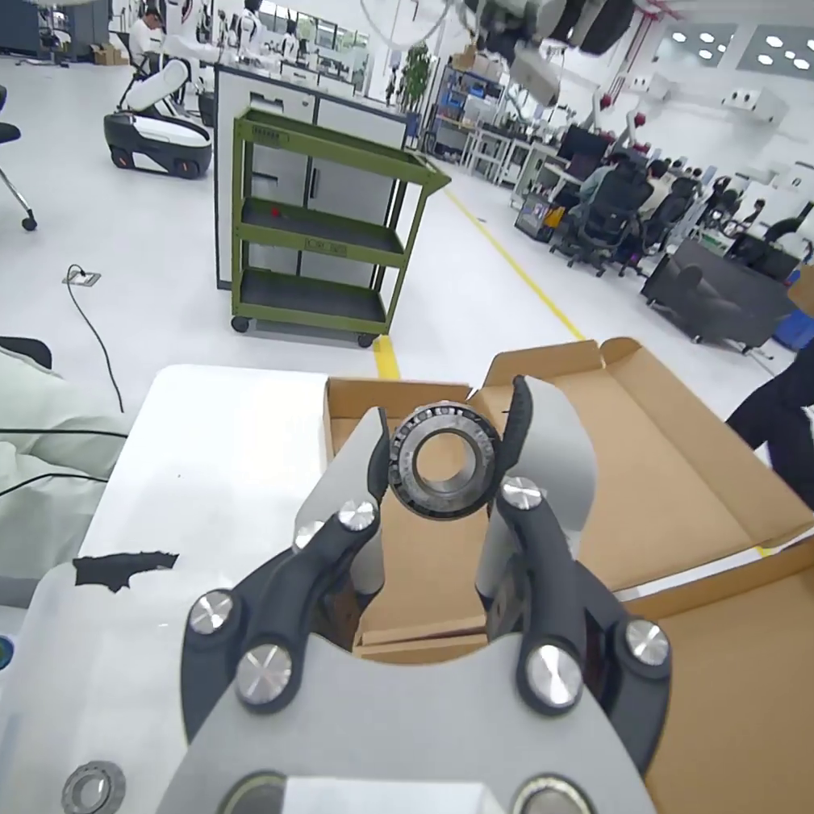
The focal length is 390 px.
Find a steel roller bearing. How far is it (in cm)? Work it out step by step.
Pixel: (451, 498)
Endpoints: (442, 519), (446, 402)
Span in pixels = √((446 - 442)² + (519 - 402)²) = 117 px
Physical span ≈ 3.6 cm
Depth = focal length · physical span / span in pixels = 390 · 3.6 / 117 = 12.0 cm
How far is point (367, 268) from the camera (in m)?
1.76
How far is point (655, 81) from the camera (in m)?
5.28
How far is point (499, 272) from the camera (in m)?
2.83
